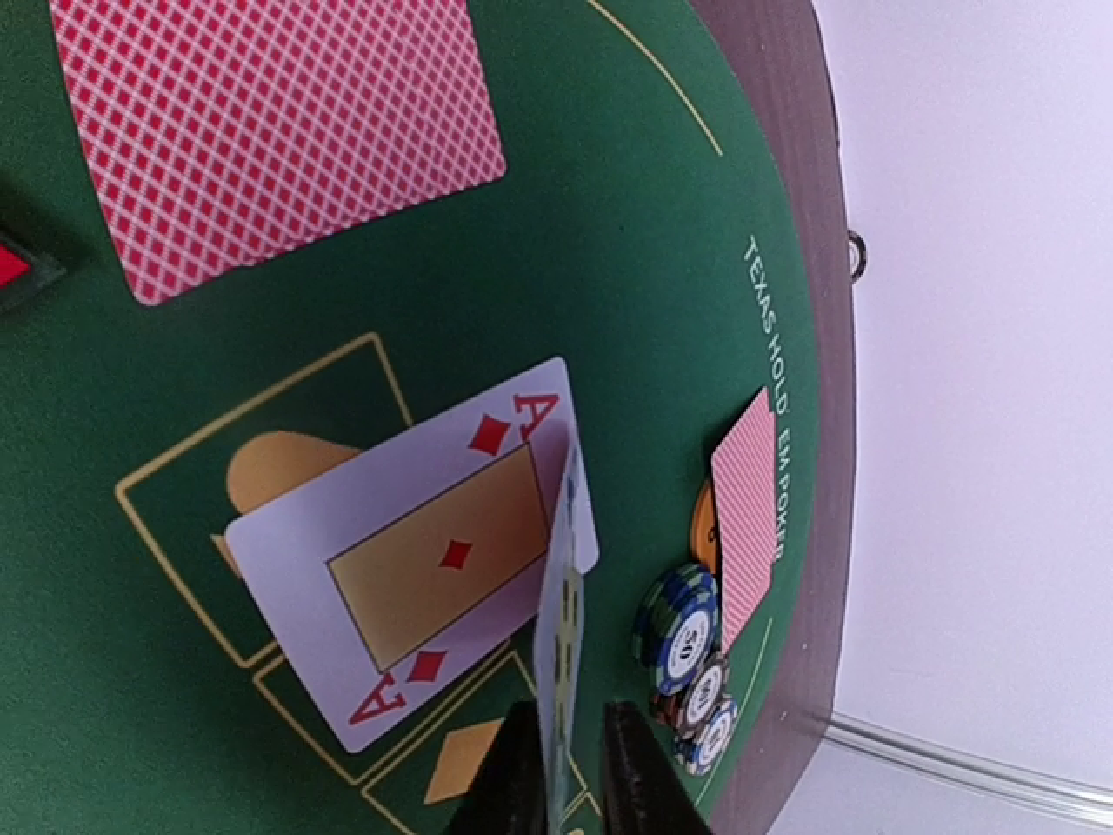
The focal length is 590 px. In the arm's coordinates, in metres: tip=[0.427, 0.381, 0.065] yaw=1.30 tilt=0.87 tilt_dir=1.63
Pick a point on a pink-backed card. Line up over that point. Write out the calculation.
Pink-backed card: at (253, 129)
Where the gripper would land: (419, 638)
Gap right in the image ≈ -0.031 m
Gap up in the image ≈ 0.103 m
Image right, in the arm's axes = (cos(yaw), sin(yaw)) = (cos(1.30), sin(1.30)) = (0.267, 0.964)
Image up, in the arm's axes = (-sin(yaw), cos(yaw)) = (-0.964, 0.267)
Move = gap right * image right + gap up * image up = -0.031 * (0.267, 0.964) + 0.103 * (-0.964, 0.267) = (-0.108, -0.002) m
Goal = tip + move = (0.427, 0.381) + (-0.108, -0.002) = (0.319, 0.379) m
Length of the move = sqrt((-0.108)^2 + (-0.002)^2) = 0.108 m
Lined up before moving (within 0.02 m)? 0.108 >= 0.02, so no
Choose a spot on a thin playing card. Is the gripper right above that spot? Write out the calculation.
Thin playing card: at (743, 461)
Where the gripper would land: (419, 638)
Gap right in the image ≈ 0.146 m
Gap up in the image ≈ 0.013 m
Image right, in the arm's axes = (cos(yaw), sin(yaw)) = (cos(1.30), sin(1.30)) = (0.267, 0.964)
Image up, in the arm's axes = (-sin(yaw), cos(yaw)) = (-0.964, 0.267)
Move = gap right * image right + gap up * image up = 0.146 * (0.267, 0.964) + 0.013 * (-0.964, 0.267) = (0.026, 0.144) m
Goal = tip + move = (0.427, 0.381) + (0.026, 0.144) = (0.453, 0.525) m
Length of the move = sqrt(0.026^2 + 0.144^2) = 0.146 m
Lined up (within 0.02 m)? 0.146 >= 0.02, so no
